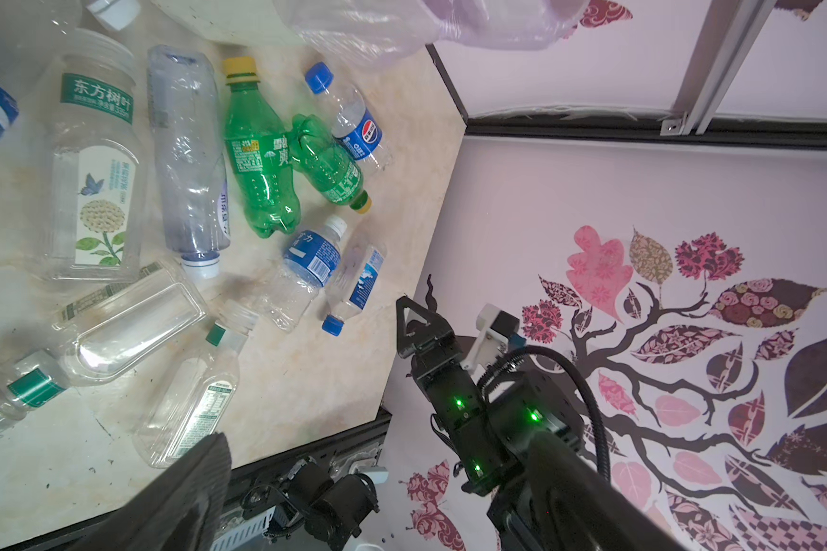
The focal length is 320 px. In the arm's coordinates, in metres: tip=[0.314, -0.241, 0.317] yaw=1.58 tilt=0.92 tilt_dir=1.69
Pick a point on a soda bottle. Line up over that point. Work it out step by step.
Soda bottle: at (254, 129)
Where the gripper would land: (105, 267)
Gap right in the image: about 0.141 m
Gap up in the image: about 0.088 m
Image right, in the arm's axes = (cos(yaw), sin(yaw)) = (cos(1.58), sin(1.58)) = (-0.009, 1.000)
Image up, in the arm's axes = (-sin(yaw), cos(yaw)) = (-1.000, -0.009)
Move = gap right * image right + gap up * image up = 0.141 * (-0.009, 1.000) + 0.088 * (-1.000, -0.009) = (-0.089, 0.140) m
New position = tip + move = (0.314, -0.241) + (-0.089, 0.140) = (0.225, -0.101) m
Distance to move = sqrt((-0.089)^2 + 0.140^2) = 0.166 m
Lined up to begin with (within 0.02 m)? 0.166 >= 0.02, so no
